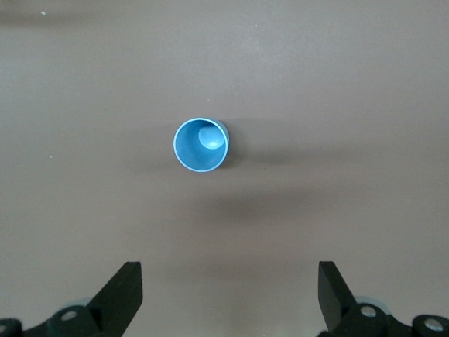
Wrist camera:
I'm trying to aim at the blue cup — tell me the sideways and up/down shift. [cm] 7.5 cm to the left and 5.7 cm up in the end effector's frame.
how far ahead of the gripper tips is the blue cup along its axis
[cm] Still 37.4 cm.
